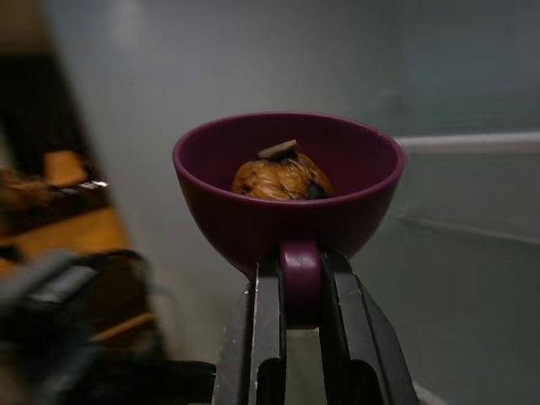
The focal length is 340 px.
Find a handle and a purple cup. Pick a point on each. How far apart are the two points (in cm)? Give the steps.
Handle: at (300, 265), depth ≈ 9.3 cm
Purple cup: at (246, 228), depth ≈ 11.1 cm
Difference across the image ≈ 1.8 cm
Depth difference = 11.1 - 9.3 = 1.8 cm
Distance = √(difference across the image² + depth difference²) = √(1.8² + 1.8²) = 2.5 cm
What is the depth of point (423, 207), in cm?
53.7
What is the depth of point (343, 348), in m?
0.070
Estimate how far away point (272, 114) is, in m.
0.192
